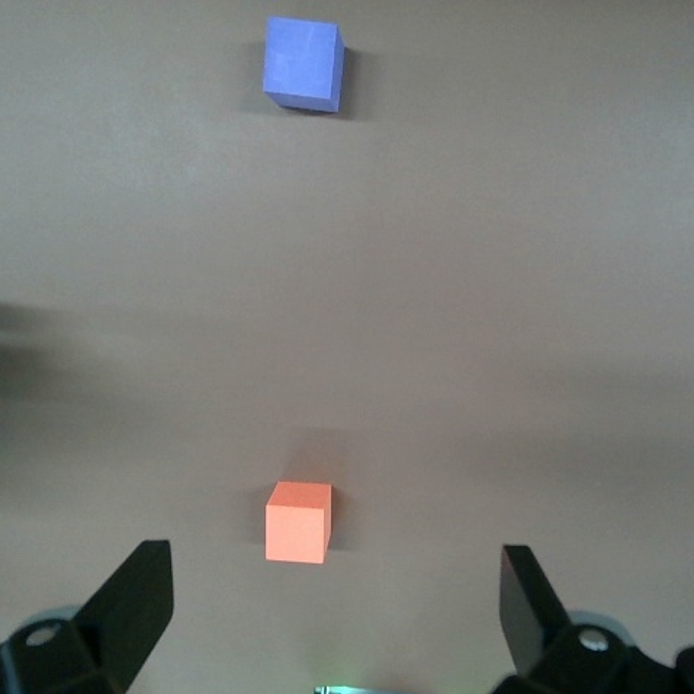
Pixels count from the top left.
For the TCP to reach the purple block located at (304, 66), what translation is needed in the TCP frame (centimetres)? left by 5.0 cm, up by 26.6 cm, forward by 35.0 cm
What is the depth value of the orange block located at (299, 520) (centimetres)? 57.7 cm
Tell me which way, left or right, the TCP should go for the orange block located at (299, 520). left
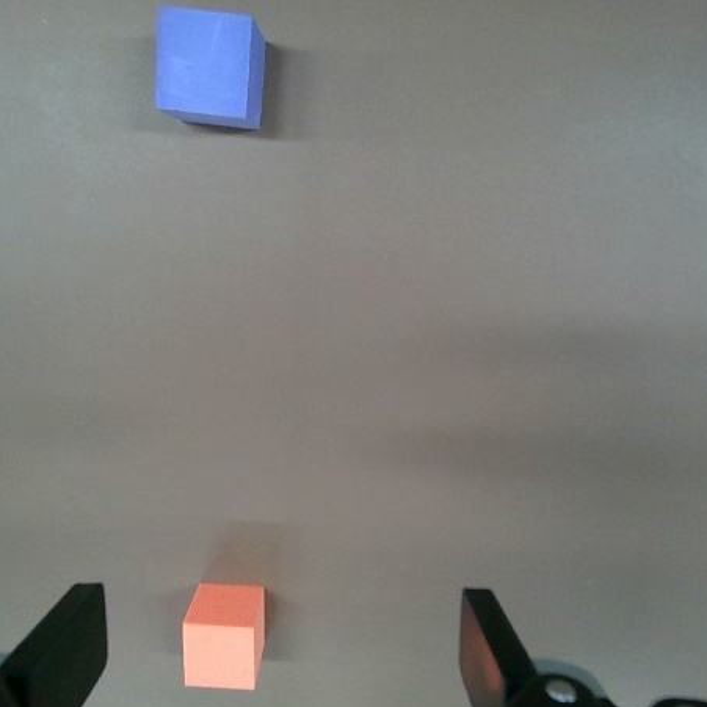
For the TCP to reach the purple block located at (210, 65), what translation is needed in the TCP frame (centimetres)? left by 6.1 cm, up by 23.2 cm, forward by 24.7 cm
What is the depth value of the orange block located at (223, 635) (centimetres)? 50.3 cm
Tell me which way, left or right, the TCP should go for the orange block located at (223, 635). left
